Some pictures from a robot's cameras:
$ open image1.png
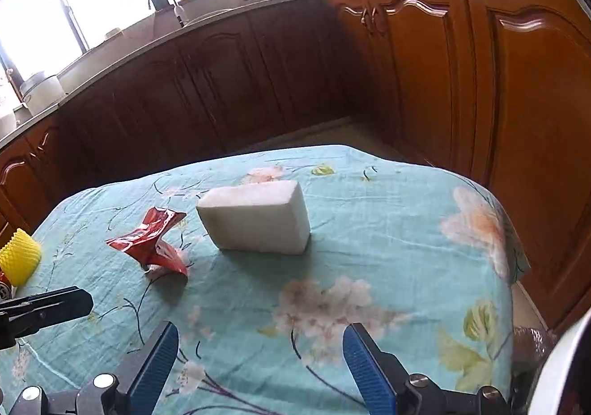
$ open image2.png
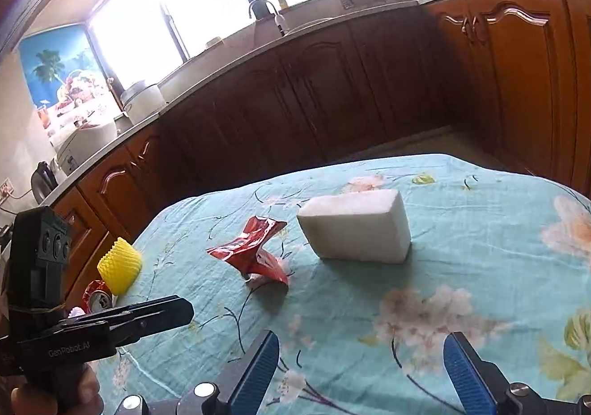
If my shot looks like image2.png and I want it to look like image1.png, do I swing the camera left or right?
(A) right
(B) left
A

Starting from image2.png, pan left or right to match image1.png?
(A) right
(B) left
A

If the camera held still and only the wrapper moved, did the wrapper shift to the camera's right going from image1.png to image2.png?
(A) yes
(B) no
A

